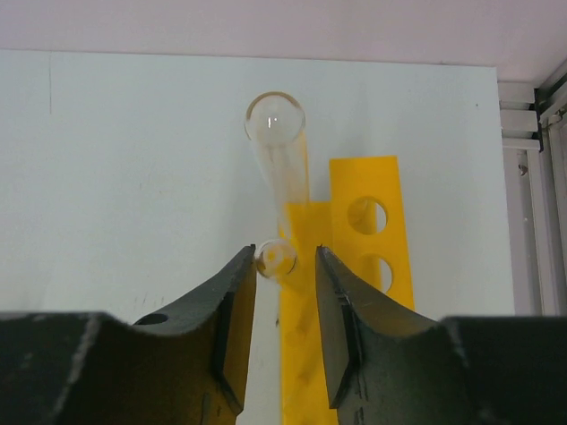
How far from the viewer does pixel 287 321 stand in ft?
0.82

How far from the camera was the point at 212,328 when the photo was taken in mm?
70

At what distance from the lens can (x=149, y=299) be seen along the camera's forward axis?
0.27 m

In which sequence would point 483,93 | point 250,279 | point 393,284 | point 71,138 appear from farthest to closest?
point 71,138 > point 483,93 > point 393,284 > point 250,279

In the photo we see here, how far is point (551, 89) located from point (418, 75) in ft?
0.41

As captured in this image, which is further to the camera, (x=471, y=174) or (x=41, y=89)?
(x=41, y=89)

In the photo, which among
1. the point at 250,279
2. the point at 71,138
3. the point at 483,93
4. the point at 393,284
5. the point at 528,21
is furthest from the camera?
the point at 71,138

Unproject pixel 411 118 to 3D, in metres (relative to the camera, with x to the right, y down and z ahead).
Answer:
(0.111, -0.081, 0.301)

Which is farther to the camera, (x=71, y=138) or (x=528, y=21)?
(x=71, y=138)

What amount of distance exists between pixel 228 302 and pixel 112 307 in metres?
0.23

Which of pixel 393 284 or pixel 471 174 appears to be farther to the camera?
pixel 471 174

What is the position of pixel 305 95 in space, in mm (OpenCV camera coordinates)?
(20, -106, 316)

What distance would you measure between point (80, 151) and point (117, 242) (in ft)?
0.32

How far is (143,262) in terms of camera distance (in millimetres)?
283

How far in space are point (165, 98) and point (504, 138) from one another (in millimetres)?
312

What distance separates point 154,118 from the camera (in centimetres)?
32.3

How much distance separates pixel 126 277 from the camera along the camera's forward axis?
0.28m

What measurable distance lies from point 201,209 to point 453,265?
20.3 centimetres

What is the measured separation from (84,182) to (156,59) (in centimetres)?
13.7

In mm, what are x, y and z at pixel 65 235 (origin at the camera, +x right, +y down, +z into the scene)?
(-184, 20, 296)

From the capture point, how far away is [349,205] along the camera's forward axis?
0.19 m

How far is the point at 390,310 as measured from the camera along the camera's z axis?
80 millimetres

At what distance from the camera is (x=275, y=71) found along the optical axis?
1.073ft
